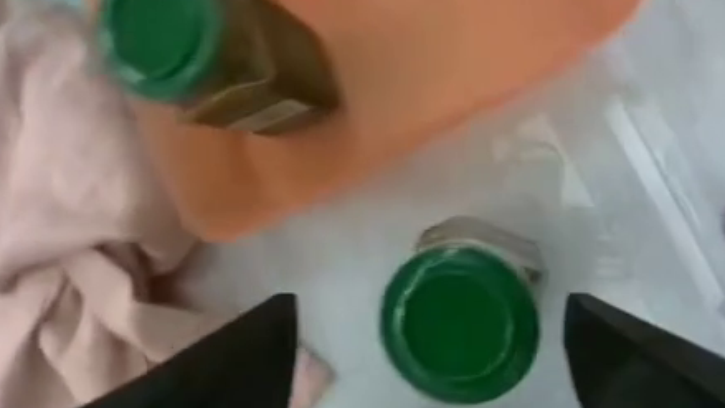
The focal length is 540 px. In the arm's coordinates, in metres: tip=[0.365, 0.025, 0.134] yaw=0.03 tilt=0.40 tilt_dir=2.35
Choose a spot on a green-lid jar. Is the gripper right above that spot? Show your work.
Green-lid jar: at (459, 322)
Where the gripper would land: (462, 293)
Offset right in the image ≈ -0.001 m
Offset up in the image ≈ -0.008 m
Image right, in the arm's axes = (cos(yaw), sin(yaw)) = (cos(0.03), sin(0.03)) = (1.000, 0.030)
Image up, in the arm's axes = (-sin(yaw), cos(yaw)) = (-0.030, 1.000)
Move = offset right * image right + offset up * image up = -0.001 * (1.000, 0.030) + (-0.008) * (-0.030, 1.000) = (-0.001, -0.008) m
Goal = tip + move = (0.365, 0.025) + (-0.001, -0.008) = (0.364, 0.017) m
Length of the move = sqrt((-0.001)^2 + (-0.008)^2) = 0.008 m
Lined up (within 0.02 m)? 0.008 < 0.02, so yes
